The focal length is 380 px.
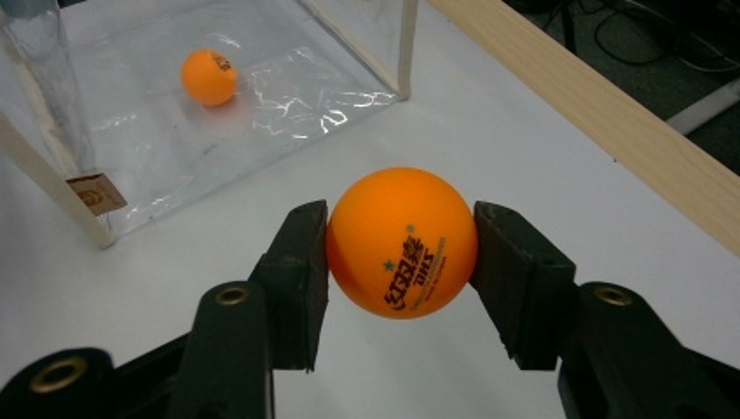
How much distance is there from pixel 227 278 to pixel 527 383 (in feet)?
0.617

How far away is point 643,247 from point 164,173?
33.8cm

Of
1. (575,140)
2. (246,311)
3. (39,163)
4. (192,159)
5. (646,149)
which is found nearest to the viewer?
(246,311)

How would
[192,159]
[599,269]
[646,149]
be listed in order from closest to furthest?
1. [599,269]
2. [192,159]
3. [646,149]

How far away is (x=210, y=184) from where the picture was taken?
0.268m

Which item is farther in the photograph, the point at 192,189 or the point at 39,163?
the point at 192,189

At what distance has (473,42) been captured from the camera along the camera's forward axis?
0.352 m

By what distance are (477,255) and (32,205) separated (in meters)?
0.303

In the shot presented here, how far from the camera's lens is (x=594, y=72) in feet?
1.213

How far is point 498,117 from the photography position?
30.8cm

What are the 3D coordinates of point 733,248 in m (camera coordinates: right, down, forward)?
(0.270, 0.030, 0.279)

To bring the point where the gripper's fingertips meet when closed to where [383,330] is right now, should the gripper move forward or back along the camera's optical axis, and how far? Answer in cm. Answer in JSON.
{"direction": "forward", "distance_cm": 11.2}

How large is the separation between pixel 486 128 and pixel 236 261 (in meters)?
0.212

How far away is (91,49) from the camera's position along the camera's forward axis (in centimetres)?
32.7

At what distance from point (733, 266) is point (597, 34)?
142.6 cm

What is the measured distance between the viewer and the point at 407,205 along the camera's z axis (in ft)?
0.246

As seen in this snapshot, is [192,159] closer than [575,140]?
Yes

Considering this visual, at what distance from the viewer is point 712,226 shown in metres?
0.288

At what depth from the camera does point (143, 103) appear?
0.988ft

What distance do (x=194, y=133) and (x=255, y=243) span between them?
0.353ft

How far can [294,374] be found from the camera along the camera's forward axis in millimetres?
211

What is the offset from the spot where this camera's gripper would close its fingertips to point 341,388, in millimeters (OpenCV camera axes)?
(-24, 93, 97)

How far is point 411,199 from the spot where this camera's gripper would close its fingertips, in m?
0.038

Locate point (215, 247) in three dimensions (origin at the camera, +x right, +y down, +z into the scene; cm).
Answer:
(-10.0, 2.5, 24.5)

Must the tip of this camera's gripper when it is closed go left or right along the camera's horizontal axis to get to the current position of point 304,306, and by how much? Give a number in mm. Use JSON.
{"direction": "left", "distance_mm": 20}

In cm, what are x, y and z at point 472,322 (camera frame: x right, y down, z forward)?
(6.2, 6.9, 22.9)

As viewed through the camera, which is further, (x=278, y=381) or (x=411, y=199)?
(x=278, y=381)
